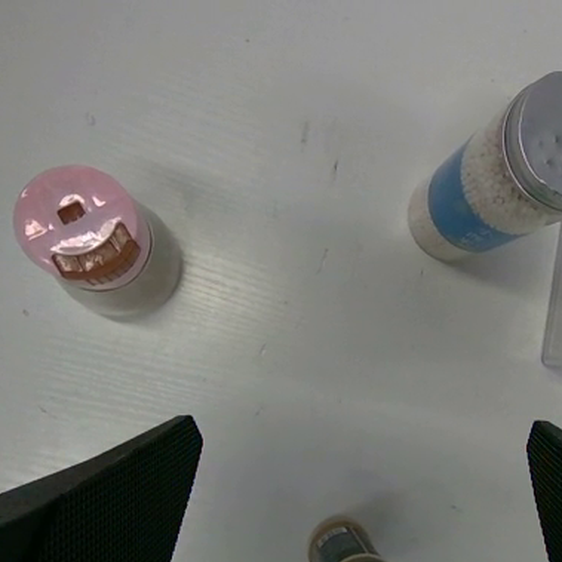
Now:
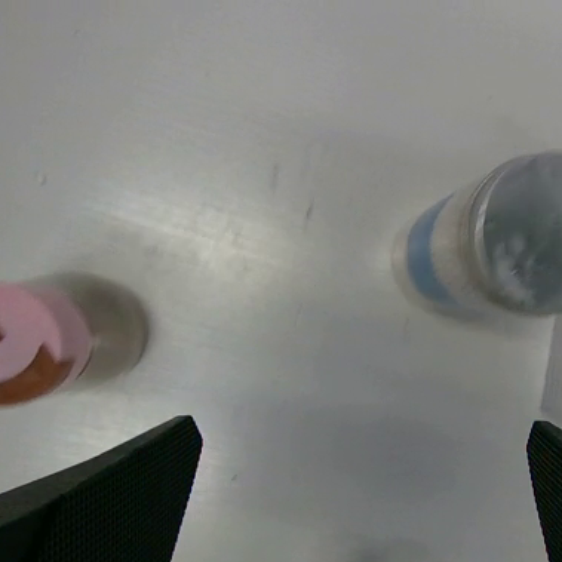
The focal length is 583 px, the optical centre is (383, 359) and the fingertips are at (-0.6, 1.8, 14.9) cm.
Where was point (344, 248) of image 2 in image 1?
[366, 203]
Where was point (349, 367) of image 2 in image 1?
[368, 314]
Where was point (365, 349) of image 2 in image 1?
[384, 297]
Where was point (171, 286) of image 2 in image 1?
[205, 233]
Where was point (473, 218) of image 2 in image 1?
[510, 135]
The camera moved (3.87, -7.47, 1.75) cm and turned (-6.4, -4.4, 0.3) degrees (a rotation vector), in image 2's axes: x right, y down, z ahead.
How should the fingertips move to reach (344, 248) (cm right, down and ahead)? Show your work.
In image 1: (366, 203)
Lens distortion: small
With the camera's turn undone = (366, 203) rotated by (6.4, 4.4, -0.3) degrees = (410, 131)
Parallax in y = 131 - 248 = -117 px
Pixels from centre = 131 - 359 = -228 px
Depth = (focal length · move down - pixels from centre · move ahead) / parallax = (583 · (-7.47) - (-228) · 1.75) / (-117) = (-4355.01 - (-399)) / (-117) = -3956.01 / (-117) = 33.8 cm
Right of the camera = (x - centre x) · depth / focal length = (344 - 383) · 33.8 / 583 = -2.3 cm
Down from the camera = (y - centre y) · depth / focal length = (248 - 359) · 33.8 / 583 = -6.4 cm
Offset = (right, down, depth) - fingertips = (-2.3, -6.4, 33.8) - (-0.6, 1.8, 14.9) = (-1.7, -8.2, 18.9) cm
Would the fingertips close on that exact spot? no
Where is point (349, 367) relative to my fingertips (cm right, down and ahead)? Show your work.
In image 1: (368, 314)
Lens distortion: small
With the camera's turn undone = (368, 314) rotated by (6.4, 4.4, -0.3) degrees = (413, 247)
Parallax in y = 247 - 367 = -120 px
Pixels from centre = 247 - 359 = -112 px
Depth = (focal length · move down - pixels from centre · move ahead) / parallax = (583 · (-7.47) - (-112) · 1.75) / (-120) = (-4355.01 - (-196)) / (-120) = -4159.01 / (-120) = 34.7 cm
Right of the camera = (x - centre x) · depth / focal length = (349 - 383) · 34.7 / 583 = -2.0 cm
Down from the camera = (y - centre y) · depth / focal length = (367 - 359) · 34.7 / 583 = 0.5 cm
Offset = (right, down, depth) - fingertips = (-2.0, 0.5, 34.7) - (-0.6, 1.8, 14.9) = (-1.4, -1.3, 19.8) cm
Would the fingertips close on that exact spot? no
